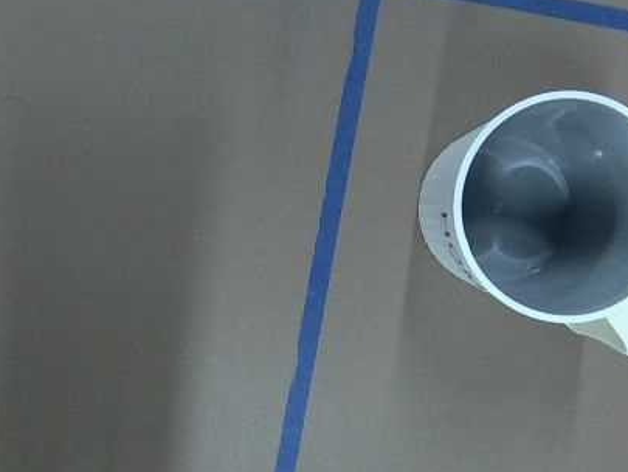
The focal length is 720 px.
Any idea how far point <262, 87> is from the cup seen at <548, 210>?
Around 15.1 cm

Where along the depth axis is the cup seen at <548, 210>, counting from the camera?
Around 35.0 cm

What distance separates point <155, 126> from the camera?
Around 34.6 cm

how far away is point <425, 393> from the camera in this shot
Around 35.4 cm

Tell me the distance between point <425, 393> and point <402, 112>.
Around 13.9 cm

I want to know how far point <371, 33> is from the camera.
Around 34.7 cm

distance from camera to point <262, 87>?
Around 34.6 cm

